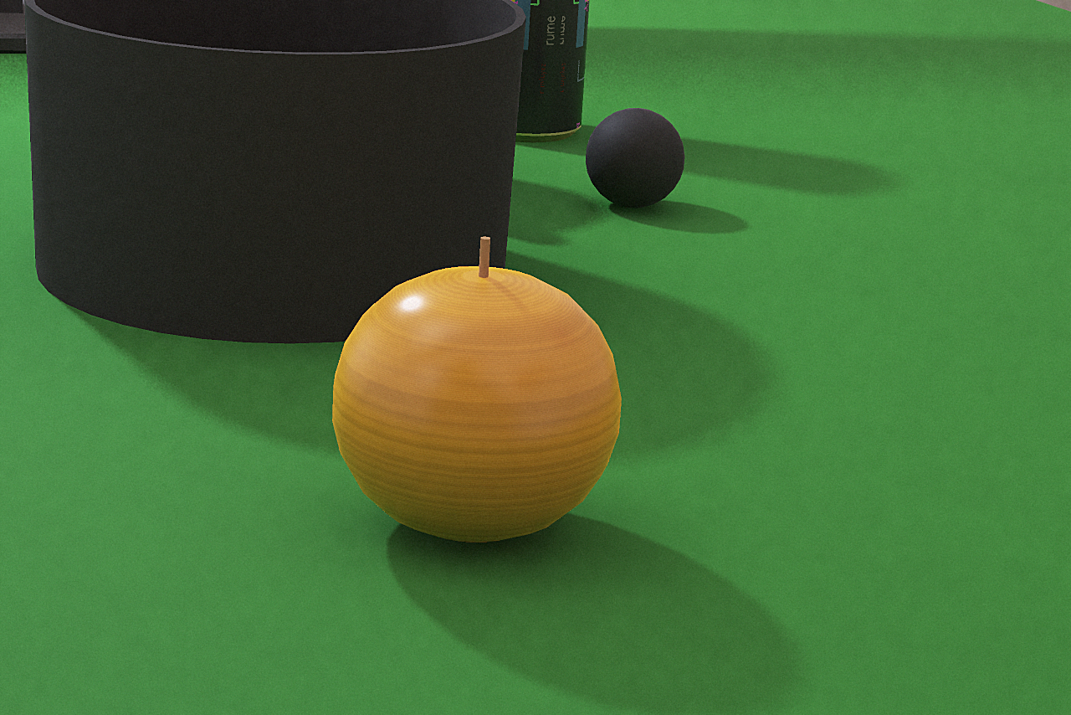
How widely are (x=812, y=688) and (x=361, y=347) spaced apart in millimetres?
142

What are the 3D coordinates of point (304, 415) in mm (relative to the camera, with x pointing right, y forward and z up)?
(-68, 673, -17)

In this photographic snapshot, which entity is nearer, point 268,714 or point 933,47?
point 268,714

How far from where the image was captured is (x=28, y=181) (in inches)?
35.51

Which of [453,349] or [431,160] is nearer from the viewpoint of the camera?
[453,349]

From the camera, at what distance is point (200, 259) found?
724 millimetres

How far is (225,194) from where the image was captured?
716 mm

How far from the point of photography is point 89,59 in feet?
2.358

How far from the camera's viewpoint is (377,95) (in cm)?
71.4

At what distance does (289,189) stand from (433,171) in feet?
0.161

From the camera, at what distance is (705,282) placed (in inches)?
32.48

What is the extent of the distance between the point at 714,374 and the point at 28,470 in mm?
225

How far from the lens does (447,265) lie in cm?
75.4

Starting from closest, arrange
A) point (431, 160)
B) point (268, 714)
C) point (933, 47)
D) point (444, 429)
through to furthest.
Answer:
point (268, 714) → point (444, 429) → point (431, 160) → point (933, 47)

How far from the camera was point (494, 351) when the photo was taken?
55.8cm

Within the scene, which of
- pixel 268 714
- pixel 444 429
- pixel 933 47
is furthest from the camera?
pixel 933 47

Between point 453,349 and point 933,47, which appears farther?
point 933,47

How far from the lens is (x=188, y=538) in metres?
0.585

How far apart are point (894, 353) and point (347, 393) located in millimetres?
251

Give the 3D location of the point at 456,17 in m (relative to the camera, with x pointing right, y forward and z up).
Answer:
(-0.029, 0.837, 0.125)

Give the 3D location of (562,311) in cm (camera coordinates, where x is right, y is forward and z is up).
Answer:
(0.7, 57.5, 1.2)

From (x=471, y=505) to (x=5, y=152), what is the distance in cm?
44.6

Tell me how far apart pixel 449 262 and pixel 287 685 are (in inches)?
10.47
